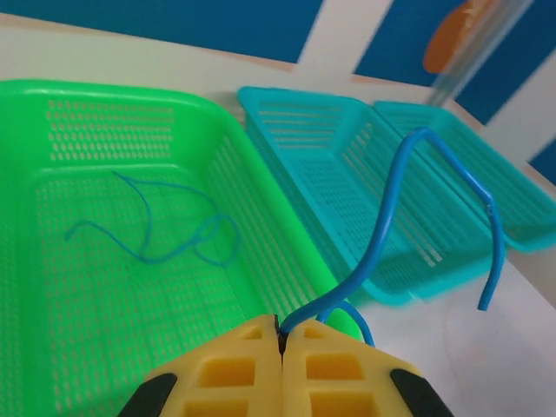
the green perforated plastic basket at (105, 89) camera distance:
37.0 cm
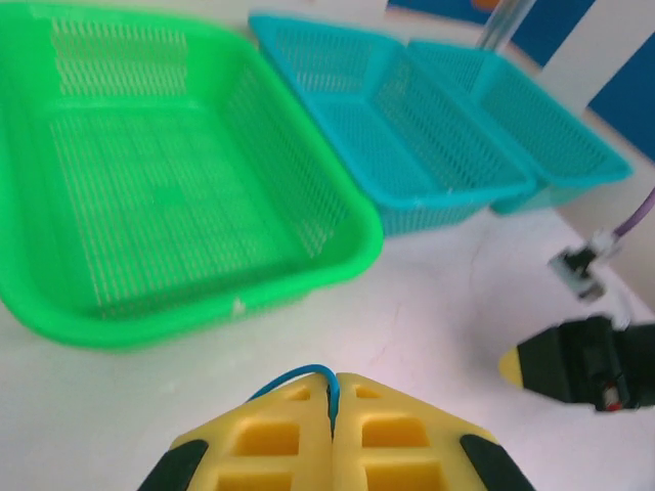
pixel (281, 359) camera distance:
33.8 cm
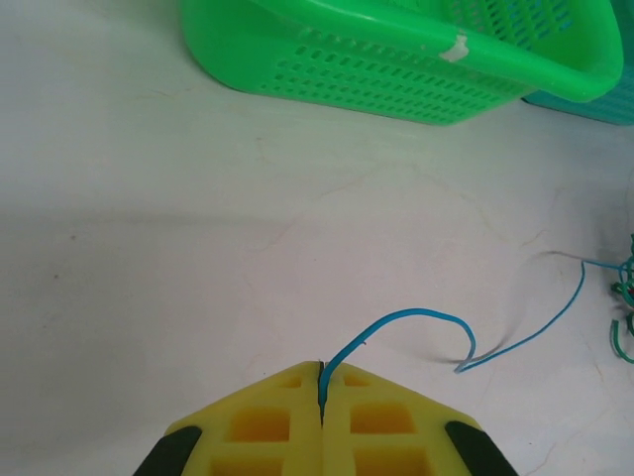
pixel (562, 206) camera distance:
32.5 cm
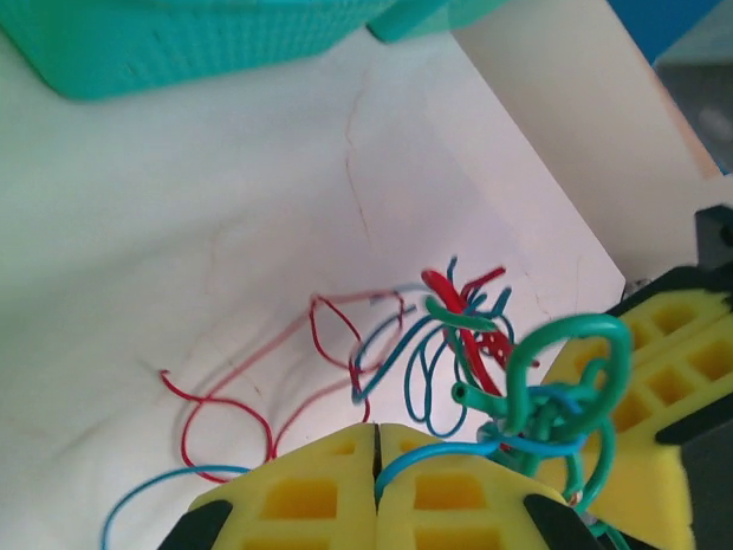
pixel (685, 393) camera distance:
10.6 cm
